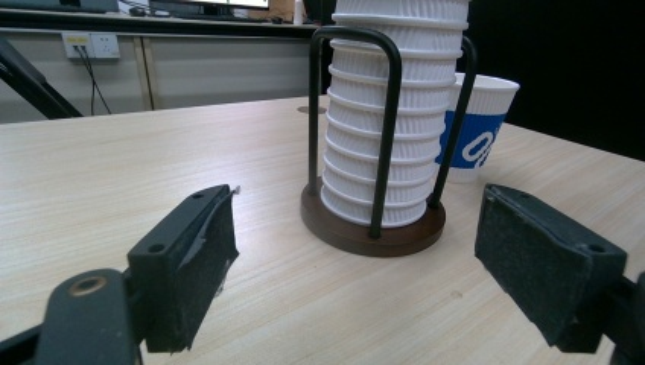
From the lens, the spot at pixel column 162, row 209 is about 9.5 in away.
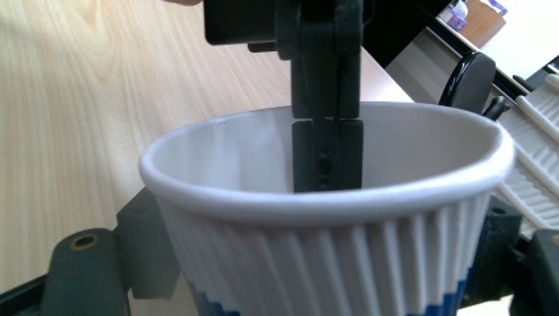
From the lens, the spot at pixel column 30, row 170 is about 5.4 in away.
